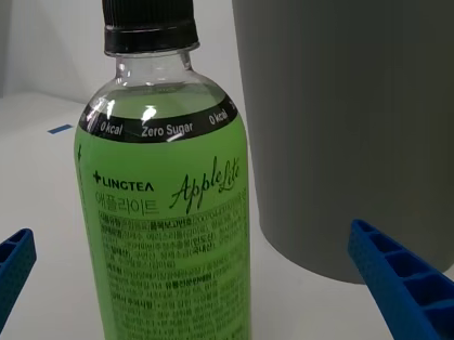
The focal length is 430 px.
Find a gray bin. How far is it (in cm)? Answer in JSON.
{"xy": [346, 65], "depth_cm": 23.7}
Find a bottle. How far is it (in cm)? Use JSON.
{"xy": [161, 169], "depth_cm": 12.7}
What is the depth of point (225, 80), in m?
0.541
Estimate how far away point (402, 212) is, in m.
0.266
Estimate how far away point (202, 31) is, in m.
0.544
